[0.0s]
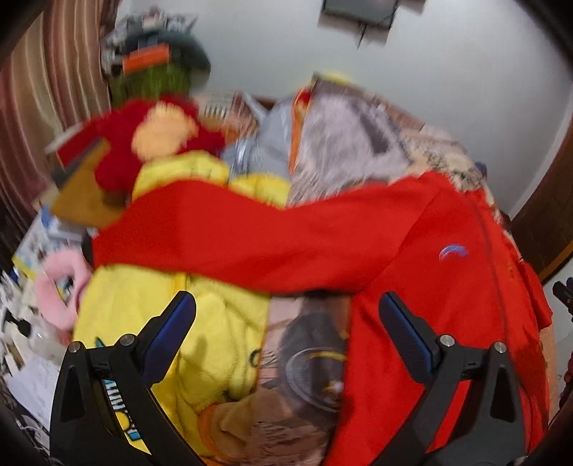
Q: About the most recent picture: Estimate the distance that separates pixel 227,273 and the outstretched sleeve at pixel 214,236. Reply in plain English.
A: Going straight from pixel 227,273 to the outstretched sleeve at pixel 214,236 covers 4.2 centimeters.
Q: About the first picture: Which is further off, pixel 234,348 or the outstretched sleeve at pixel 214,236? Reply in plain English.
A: Ranking pixel 234,348 and the outstretched sleeve at pixel 214,236 by depth, the farther comes out as the outstretched sleeve at pixel 214,236.
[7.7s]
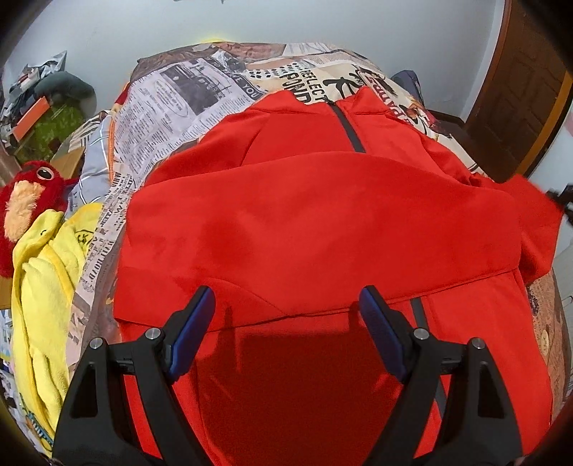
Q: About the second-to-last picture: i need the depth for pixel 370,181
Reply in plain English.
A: The distance from the camera to pixel 370,181 is 40.4 centimeters.
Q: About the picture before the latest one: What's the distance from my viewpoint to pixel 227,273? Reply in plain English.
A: The camera sees pixel 227,273 at a depth of 20.7 centimeters.
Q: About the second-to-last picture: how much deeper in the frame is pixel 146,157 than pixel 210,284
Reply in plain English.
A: Seen from the camera, pixel 146,157 lies further off than pixel 210,284 by about 11.2 centimeters.
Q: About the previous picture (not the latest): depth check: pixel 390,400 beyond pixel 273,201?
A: No.
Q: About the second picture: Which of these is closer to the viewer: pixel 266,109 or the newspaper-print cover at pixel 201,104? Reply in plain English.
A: Of pixel 266,109 and the newspaper-print cover at pixel 201,104, the shallower in depth is pixel 266,109.
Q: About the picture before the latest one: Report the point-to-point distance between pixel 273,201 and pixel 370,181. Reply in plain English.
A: In the real scene, pixel 273,201 and pixel 370,181 are separated by 19.8 centimeters, point to point.
